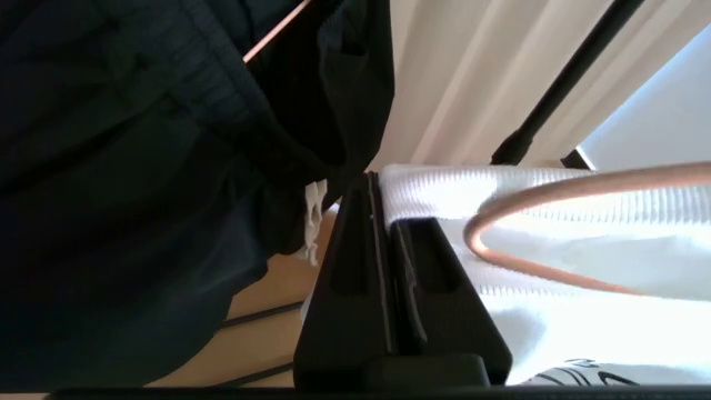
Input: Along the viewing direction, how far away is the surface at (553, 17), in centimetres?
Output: 79.9 cm
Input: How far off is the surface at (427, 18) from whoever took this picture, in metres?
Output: 0.767 m
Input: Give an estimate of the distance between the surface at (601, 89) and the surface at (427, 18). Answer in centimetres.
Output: 75.2 cm
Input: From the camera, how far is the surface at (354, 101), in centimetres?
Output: 38.5 cm
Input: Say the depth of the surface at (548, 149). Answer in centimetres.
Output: 144.3 cm
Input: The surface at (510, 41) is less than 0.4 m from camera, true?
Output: no
